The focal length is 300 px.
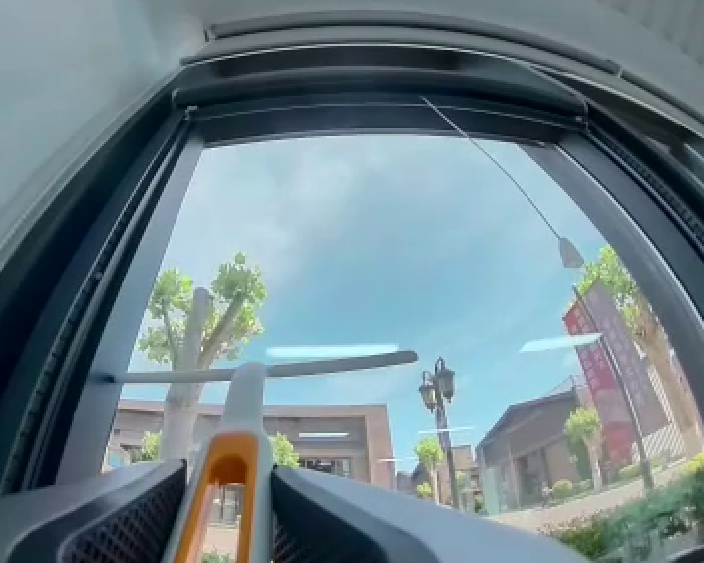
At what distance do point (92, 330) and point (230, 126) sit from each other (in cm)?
44.6

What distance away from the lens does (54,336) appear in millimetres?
133

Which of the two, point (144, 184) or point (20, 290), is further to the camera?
point (144, 184)

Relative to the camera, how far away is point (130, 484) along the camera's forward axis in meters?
0.056

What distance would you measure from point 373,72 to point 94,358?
586mm

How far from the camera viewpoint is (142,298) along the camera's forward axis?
0.802ft

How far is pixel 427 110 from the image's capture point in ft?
1.695

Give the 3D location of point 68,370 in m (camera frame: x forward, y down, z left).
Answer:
(0.139, 0.060, 0.190)

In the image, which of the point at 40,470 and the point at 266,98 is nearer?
the point at 40,470

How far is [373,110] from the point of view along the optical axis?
0.505m

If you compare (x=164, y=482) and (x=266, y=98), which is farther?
(x=266, y=98)

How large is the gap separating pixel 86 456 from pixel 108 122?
0.413m

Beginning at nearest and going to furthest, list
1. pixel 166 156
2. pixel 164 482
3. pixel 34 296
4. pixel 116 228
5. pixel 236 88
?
1. pixel 164 482
2. pixel 34 296
3. pixel 116 228
4. pixel 166 156
5. pixel 236 88

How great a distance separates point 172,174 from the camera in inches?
13.70

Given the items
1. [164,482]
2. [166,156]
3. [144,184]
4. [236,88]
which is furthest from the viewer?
[236,88]

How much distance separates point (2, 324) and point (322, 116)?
1.748ft

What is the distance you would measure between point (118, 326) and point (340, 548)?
240mm

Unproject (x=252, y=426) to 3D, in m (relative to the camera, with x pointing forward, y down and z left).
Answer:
(0.107, 0.058, 0.037)

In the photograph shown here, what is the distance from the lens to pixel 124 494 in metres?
0.051

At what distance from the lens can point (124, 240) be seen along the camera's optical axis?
23.1cm

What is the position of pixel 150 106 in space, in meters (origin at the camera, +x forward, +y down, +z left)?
(0.384, -0.300, 0.298)

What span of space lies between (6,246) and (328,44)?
0.671 meters

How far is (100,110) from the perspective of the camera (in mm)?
279
